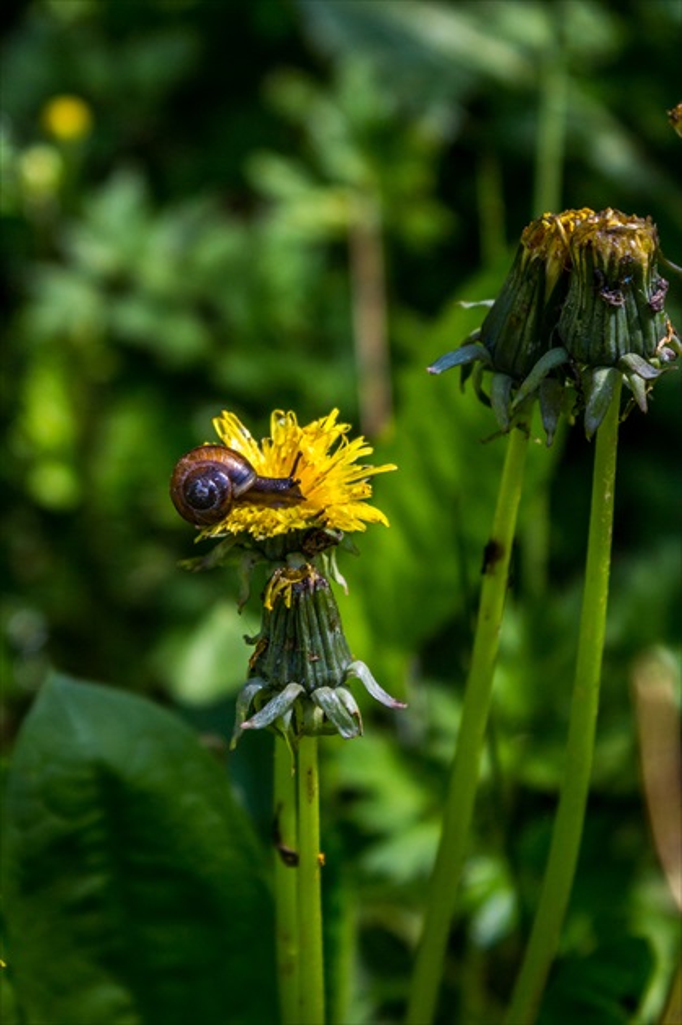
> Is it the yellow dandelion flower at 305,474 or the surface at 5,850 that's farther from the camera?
the surface at 5,850
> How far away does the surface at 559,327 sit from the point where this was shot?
approx. 35.8 centimetres
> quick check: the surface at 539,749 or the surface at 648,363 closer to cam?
the surface at 648,363
